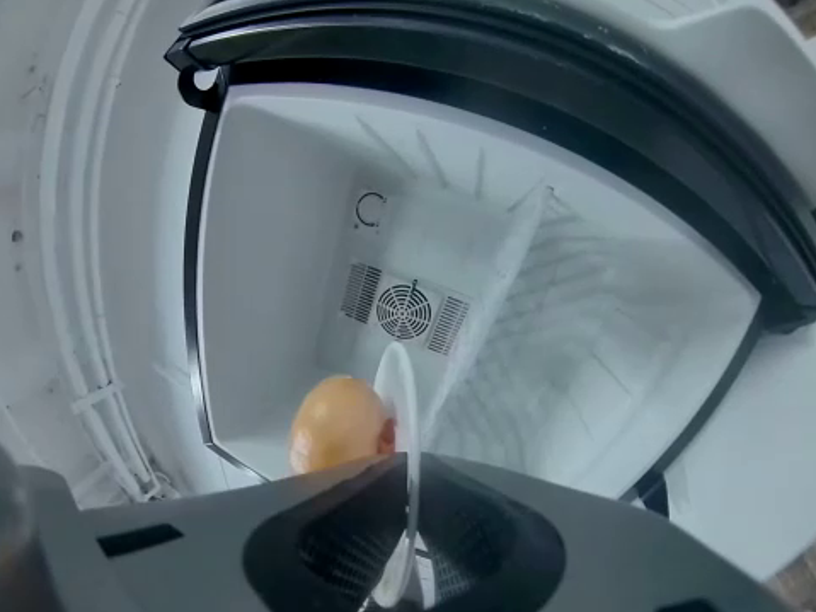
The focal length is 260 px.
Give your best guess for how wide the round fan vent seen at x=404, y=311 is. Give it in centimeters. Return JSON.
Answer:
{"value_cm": 8.0}
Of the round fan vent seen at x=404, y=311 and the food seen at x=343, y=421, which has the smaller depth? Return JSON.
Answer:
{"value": "food"}
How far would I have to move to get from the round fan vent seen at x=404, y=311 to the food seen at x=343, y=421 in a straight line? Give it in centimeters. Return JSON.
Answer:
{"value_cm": 24.3}
